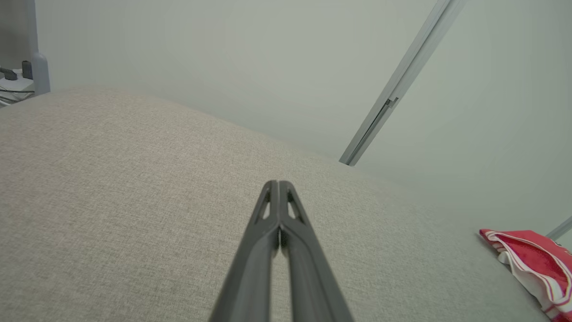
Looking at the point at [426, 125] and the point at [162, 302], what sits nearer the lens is the point at [162, 302].
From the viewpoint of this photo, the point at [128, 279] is 167mm away.
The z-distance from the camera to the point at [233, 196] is 271mm.
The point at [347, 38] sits 616mm from the camera.
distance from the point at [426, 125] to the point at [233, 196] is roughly 726mm
